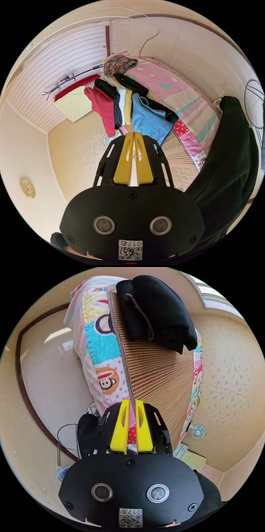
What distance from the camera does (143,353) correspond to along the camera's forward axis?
217 millimetres

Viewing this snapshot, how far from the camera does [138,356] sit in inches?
8.21
